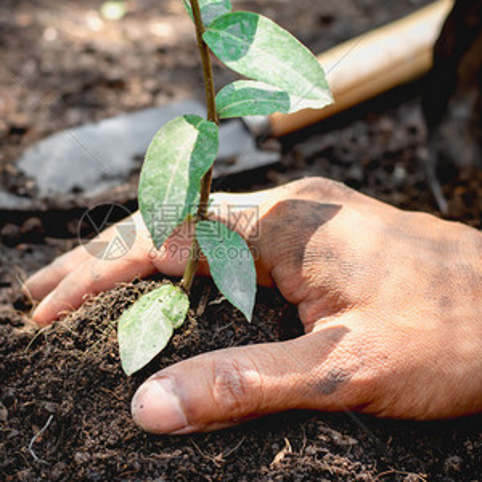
For this image, is the green leaf @ (175, 174) less than 45 cm away from the camera? True or false? true
Seen from the camera, which is farther off, pixel (45, 164) or pixel (280, 375)? pixel (45, 164)
From where this photo was taken, how far away is the shovel handle @ (373, 65)? I need it in cm. 40.3 cm
What's the depth of pixel (253, 156) in this frame? I need it in cm. 38.6 cm
Report the depth value at pixel (134, 97). I need it in cm. 43.2 cm
Distance from the green leaf @ (175, 174) to the shovel handle @ (373, 65)? I need it in cm. 21.1 cm
